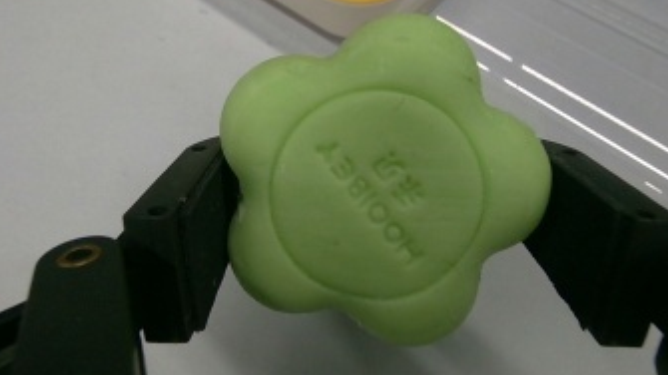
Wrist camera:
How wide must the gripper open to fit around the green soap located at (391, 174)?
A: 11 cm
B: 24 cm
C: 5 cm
C
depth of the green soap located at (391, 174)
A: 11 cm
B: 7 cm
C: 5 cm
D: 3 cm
B
